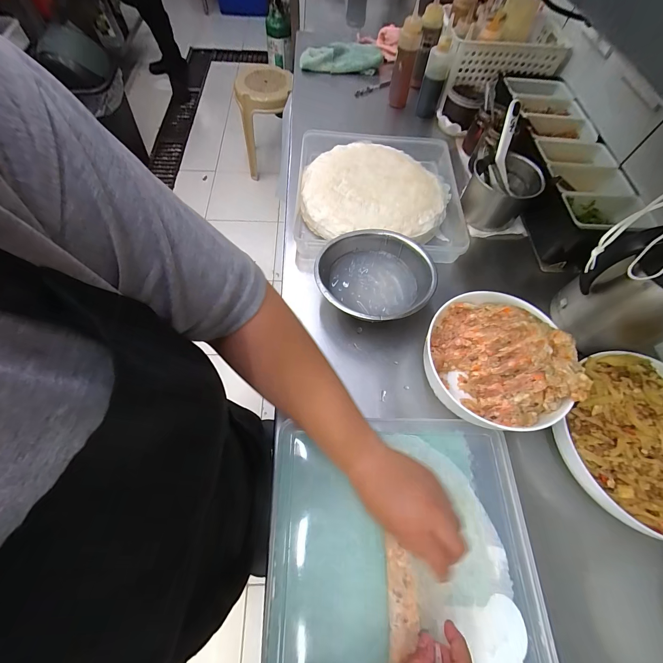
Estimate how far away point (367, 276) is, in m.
0.438
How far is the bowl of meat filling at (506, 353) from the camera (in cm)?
40.8
